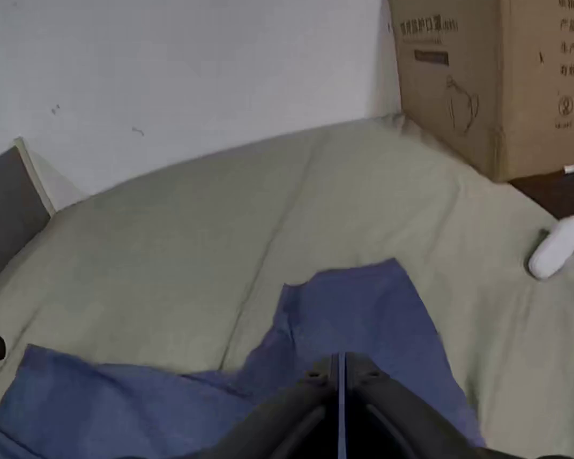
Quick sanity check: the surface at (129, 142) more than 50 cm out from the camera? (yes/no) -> Yes.
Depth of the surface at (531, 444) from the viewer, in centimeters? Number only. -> 13.8
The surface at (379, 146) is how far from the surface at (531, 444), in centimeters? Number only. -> 68.5
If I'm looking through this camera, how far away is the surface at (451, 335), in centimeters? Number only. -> 24.8
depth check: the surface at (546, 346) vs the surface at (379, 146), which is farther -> surface at (379, 146)
